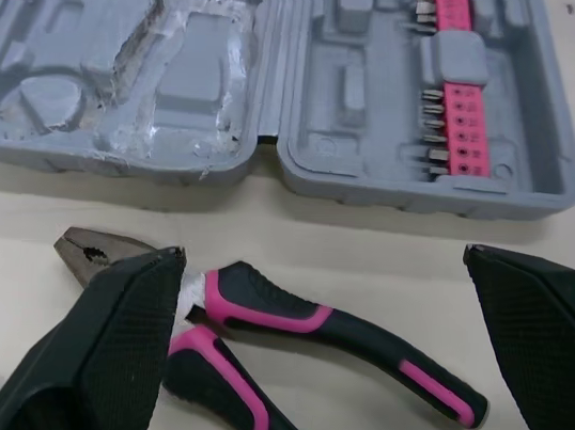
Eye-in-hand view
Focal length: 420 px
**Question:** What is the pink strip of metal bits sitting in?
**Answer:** The open grey case

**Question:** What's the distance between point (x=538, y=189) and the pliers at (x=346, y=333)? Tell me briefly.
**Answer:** 9.5 cm

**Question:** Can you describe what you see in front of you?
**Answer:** A pair of pliers with black and pink handles lies on a pale surface in front of an open grey tool case holding pink strips of metal bits, with dark gripper fingers at the left and right edges.

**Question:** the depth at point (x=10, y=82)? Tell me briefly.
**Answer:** Close to 17.8 cm.

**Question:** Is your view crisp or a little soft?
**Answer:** A little soft

